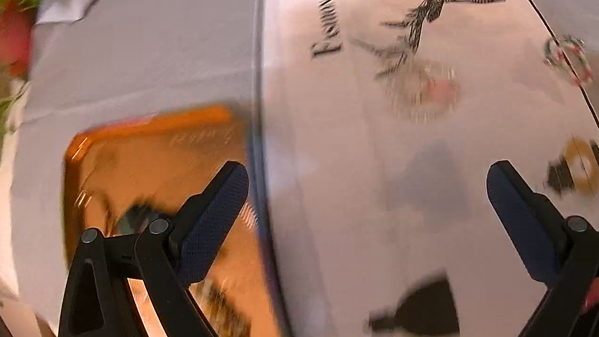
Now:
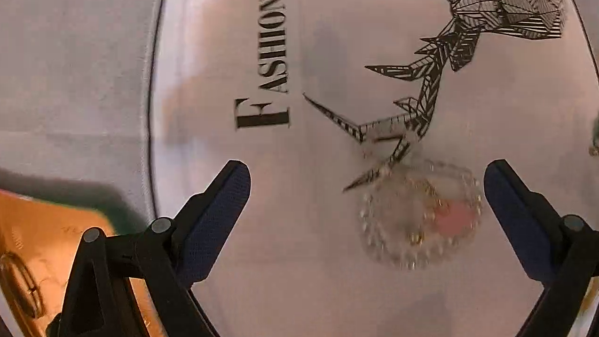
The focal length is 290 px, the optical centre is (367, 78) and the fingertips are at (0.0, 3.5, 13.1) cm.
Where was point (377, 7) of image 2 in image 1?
out of view
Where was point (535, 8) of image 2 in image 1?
out of view
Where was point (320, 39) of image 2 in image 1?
[353, 15]
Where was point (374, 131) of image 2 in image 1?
[387, 50]
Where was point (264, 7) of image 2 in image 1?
[322, 5]
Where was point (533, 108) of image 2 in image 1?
[488, 37]
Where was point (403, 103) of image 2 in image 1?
[401, 37]
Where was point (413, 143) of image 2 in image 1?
[410, 55]
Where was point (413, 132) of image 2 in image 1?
[409, 50]
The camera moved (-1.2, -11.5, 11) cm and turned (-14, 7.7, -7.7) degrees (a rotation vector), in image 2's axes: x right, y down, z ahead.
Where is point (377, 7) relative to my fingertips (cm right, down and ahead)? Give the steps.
Same point in image 1: out of view, so can't triangulate
Estimated depth ≈ 16.3 cm
Right of the camera = (x − centre x) × depth / focal length = (377 − 367) × 16.3 / 290 = 0.6 cm
Down from the camera = (y − centre y) × depth / focal length = (7 − 78) × 16.3 / 290 = -4.0 cm
Offset = (right, down, depth) − fingertips = (0.6, -4.0, 16.3) − (0.0, 3.5, 13.1) = (0.6, -7.5, 3.2) cm
Would the fingertips close on that exact spot? no
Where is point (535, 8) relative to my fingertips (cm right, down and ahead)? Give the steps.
Same point in image 1: out of view, so can't triangulate
Estimated depth ≈ 19.1 cm
Right of the camera ≈ 12.9 cm
Down from the camera ≈ -5.4 cm
Offset = (right, down, depth) − fingertips = (12.9, -5.4, 19.1) − (0.0, 3.5, 13.1) = (12.9, -8.9, 6.0) cm
Would the fingertips close on that exact spot? no
